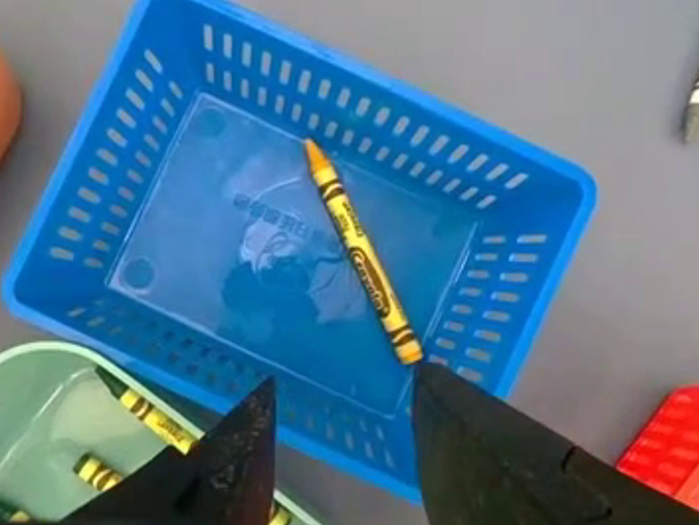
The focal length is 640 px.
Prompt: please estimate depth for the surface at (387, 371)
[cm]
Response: 24.8 cm

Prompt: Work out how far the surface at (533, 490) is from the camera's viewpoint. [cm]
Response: 6.8 cm

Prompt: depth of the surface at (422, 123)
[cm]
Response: 20.9 cm

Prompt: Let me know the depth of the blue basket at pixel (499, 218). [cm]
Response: 24.2 cm

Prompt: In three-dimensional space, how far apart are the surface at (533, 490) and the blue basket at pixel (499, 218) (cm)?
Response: 18.2 cm

